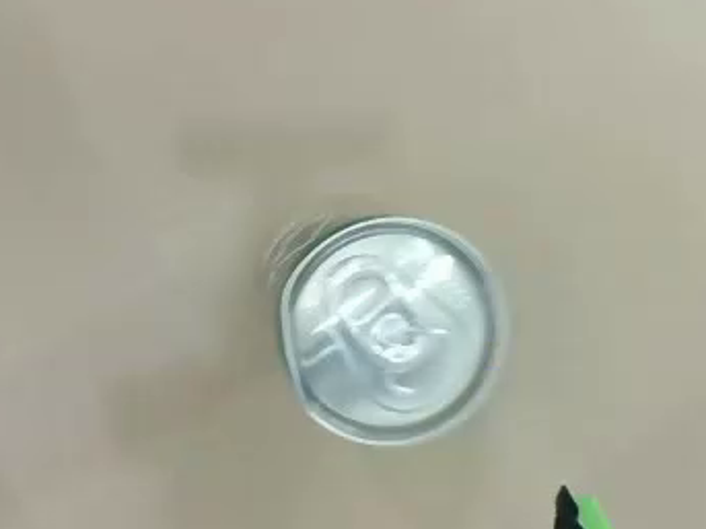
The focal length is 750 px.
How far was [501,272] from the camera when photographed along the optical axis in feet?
1.020

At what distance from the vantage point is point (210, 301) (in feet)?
0.968

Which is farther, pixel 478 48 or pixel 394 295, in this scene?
pixel 478 48

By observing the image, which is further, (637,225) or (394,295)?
(637,225)

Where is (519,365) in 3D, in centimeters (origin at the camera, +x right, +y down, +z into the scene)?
(7.2, 4.3, 31.5)

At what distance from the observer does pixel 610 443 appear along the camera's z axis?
32.3 centimetres

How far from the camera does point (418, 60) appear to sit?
30.1 centimetres

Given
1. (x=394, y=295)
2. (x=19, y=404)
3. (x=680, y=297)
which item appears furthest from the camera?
(x=680, y=297)

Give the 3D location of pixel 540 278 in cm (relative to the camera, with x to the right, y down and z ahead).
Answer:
(8.0, 0.5, 31.4)

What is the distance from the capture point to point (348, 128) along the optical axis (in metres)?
0.299

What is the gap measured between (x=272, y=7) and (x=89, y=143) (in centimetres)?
9.2

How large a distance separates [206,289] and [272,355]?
3.8cm

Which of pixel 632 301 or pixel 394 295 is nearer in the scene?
pixel 394 295

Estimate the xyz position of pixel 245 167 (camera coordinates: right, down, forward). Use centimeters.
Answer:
(-4.2, -3.9, 29.4)

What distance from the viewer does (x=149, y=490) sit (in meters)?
0.296

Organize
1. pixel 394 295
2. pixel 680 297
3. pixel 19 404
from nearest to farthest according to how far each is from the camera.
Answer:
pixel 394 295 → pixel 19 404 → pixel 680 297

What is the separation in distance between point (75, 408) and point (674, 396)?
27.0cm

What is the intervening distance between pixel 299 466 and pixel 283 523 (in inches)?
1.08

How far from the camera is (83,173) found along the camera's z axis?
28.5 centimetres

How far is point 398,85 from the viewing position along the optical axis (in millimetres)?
300

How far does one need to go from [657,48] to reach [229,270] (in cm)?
21.6

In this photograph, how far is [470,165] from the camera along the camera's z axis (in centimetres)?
30.6

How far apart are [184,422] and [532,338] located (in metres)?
0.152
